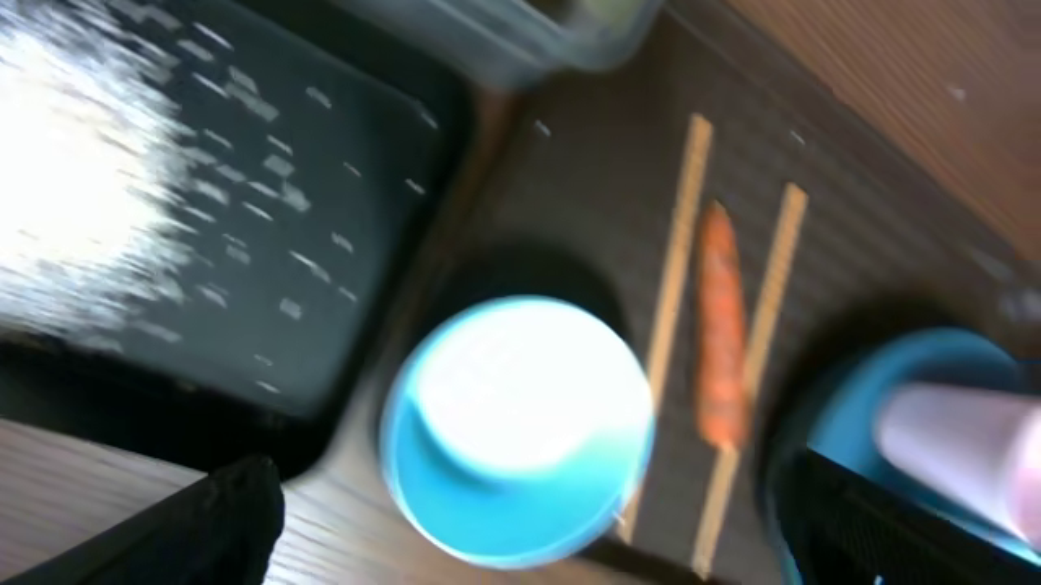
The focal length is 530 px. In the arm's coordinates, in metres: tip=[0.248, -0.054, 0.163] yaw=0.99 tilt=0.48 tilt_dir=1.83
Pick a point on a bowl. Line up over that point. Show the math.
Bowl: pixel (521, 431)
Going straight down, the gripper lands at: (409, 328)
Offset right in the picture ≈ 0.053 m
Offset up in the picture ≈ -0.052 m
Picture right, in the arm's axes = (cos(yaw), sin(yaw)) = (cos(0.99), sin(0.99)) = (0.549, 0.836)
Picture up, in the arm's axes = (-sin(yaw), cos(yaw)) = (-0.836, 0.549)
Move = offset right × picture right + offset up × picture up = 0.053 × (0.549, 0.836) + (-0.052) × (-0.836, 0.549) = (0.073, 0.016) m
New position = tip + move = (0.248, -0.054) + (0.073, 0.016) = (0.321, -0.038) m
Length of the move = √(0.073² + 0.016²) = 0.075 m
Lined up already (within 0.02 m)? 0.075 ≥ 0.02, so no
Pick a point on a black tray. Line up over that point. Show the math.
Black tray: pixel (244, 179)
Going straight down, the gripper lands at: (409, 328)
Offset right in the picture ≈ -0.069 m
Offset up in the picture ≈ 0.068 m
Picture right, in the arm's axes = (cos(yaw), sin(yaw)) = (cos(0.99), sin(0.99)) = (0.549, 0.836)
Picture up, in the arm's axes = (-sin(yaw), cos(yaw)) = (-0.836, 0.549)
Move = offset right × picture right + offset up × picture up = -0.069 × (0.549, 0.836) + 0.068 × (-0.836, 0.549) = (-0.095, -0.020) m
New position = tip + move = (0.248, -0.054) + (-0.095, -0.020) = (0.153, -0.074) m
Length of the move = √((-0.095)² + (-0.020)²) = 0.097 m
Lined up already (within 0.02 m)? 0.097 ≥ 0.02, so no
